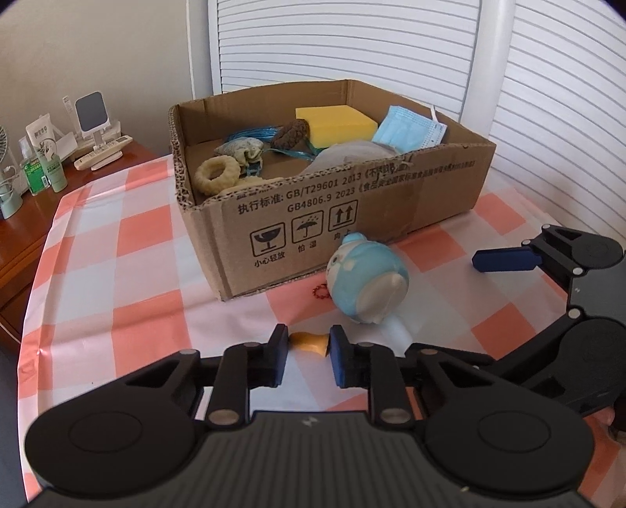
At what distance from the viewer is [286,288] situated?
0.19 meters

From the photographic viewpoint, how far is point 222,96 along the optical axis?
0.30 metres

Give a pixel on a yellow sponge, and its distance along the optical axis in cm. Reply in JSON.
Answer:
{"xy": [337, 120], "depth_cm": 28.1}

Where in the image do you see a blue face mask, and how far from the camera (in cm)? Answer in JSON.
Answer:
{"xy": [409, 128], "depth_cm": 23.5}

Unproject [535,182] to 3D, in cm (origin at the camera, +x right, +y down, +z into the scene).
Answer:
(33.7, -11.7, 32.9)

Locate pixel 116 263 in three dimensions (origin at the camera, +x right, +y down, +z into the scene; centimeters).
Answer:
(-15.7, 0.2, 20.0)

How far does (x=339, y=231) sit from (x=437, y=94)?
0.39 metres

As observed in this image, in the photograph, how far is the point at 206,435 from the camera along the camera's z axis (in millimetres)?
51

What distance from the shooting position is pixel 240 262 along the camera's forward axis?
6.26 inches

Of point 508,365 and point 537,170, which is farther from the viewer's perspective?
point 537,170

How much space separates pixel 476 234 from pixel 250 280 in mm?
199

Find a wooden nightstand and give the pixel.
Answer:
(24, 218)

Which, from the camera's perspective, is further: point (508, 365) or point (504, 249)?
point (504, 249)

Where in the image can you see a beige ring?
[217,177]

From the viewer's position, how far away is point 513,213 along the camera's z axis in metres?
0.26

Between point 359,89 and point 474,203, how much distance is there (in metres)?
0.22

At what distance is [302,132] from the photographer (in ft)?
0.87

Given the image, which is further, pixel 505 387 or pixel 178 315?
pixel 178 315

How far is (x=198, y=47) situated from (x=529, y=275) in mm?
945

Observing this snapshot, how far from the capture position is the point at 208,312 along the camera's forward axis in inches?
6.88

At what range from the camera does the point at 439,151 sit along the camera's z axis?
0.17m

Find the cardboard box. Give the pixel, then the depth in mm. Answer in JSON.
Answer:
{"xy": [391, 203], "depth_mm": 185}

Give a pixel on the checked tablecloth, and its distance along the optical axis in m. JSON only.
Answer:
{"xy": [129, 281], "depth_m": 0.189}
